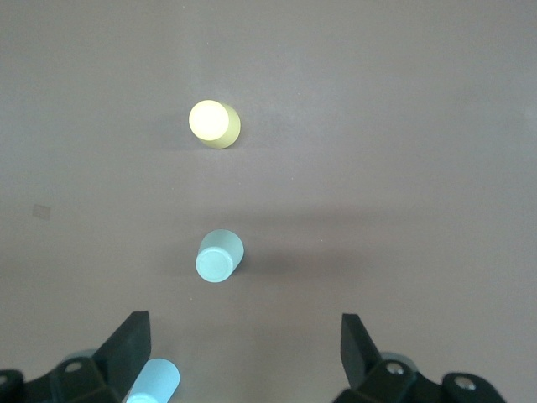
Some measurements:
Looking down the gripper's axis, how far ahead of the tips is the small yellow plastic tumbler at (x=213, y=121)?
31.3 cm

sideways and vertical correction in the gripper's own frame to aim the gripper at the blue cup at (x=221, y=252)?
left by 6.0 cm and down by 5.1 cm

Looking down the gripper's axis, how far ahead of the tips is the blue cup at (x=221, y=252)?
31.7 cm

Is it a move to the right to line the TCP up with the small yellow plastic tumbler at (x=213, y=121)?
no

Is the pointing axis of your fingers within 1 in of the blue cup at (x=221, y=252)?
no

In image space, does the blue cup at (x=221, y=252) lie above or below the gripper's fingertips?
above

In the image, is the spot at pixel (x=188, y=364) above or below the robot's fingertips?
below

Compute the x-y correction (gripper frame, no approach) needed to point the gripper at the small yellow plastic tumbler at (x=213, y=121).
left by 6.7 cm and up by 13.9 cm

